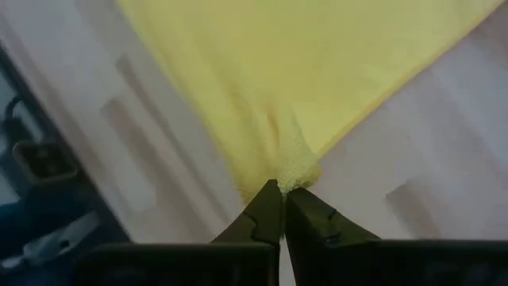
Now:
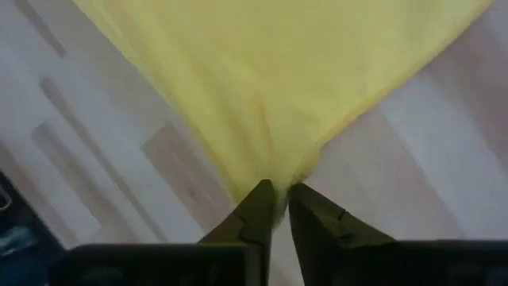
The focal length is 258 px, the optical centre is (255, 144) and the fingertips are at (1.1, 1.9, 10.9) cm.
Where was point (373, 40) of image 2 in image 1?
out of view
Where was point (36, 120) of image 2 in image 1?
[107, 95]
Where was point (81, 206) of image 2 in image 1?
[139, 176]
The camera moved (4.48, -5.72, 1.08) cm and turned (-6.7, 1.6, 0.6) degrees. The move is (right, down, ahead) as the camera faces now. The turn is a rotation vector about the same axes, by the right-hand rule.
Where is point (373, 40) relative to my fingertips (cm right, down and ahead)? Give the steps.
Same point in image 1: out of view, so can't triangulate
Depth by eye ≈ 17.2 cm
Right of the camera = (x − centre x) × depth / focal length = (373 − 255) × 17.2 / 258 = 7.9 cm
Down from the camera = (y − centre y) × depth / focal length = (40 − 144) × 17.2 / 258 = -6.9 cm
Offset = (right, down, depth) − fingertips = (7.9, -6.9, 17.2) − (1.1, 1.9, 10.9) = (6.8, -8.8, 6.3) cm
Between the fingers? no
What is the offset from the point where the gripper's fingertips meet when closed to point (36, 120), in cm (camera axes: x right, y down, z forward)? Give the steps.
Same point in image 1: (107, 95)
Lens distortion: small
Without the rotation = (107, 95) rotated by (6.7, -1.6, -0.6) degrees = (92, 63)
Disparity in y = 63 − 120 = -57 px
Pixels from centre = 63 − 144 = -81 px
Depth = (focal length × move down − pixels from centre × move ahead) / disparity = (258 × (-5.72) − (-81) × 1.08) / (-57) = (-1475.76 − (-87.48)) / (-57) = -1388.28 / (-57) = 24.4 cm
Right of the camera ≈ -21.1 cm
Down from the camera ≈ -2.3 cm
Offset = (right, down, depth) − fingertips = (-21.1, -2.3, 24.4) − (1.1, 1.9, 10.9) = (-22.2, -4.2, 13.5) cm
Between the fingers? no
